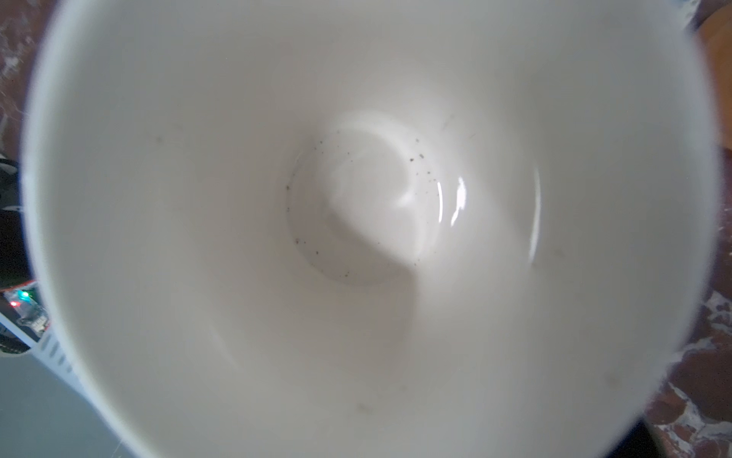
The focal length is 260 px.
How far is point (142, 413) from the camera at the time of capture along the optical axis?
0.043 metres

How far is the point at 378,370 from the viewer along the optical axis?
64 mm

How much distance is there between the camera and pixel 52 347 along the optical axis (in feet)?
0.802

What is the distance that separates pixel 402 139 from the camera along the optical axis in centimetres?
8.9

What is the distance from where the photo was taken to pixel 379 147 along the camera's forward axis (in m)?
0.090

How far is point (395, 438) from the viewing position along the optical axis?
5.1 cm

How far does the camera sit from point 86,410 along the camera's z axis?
0.242 meters
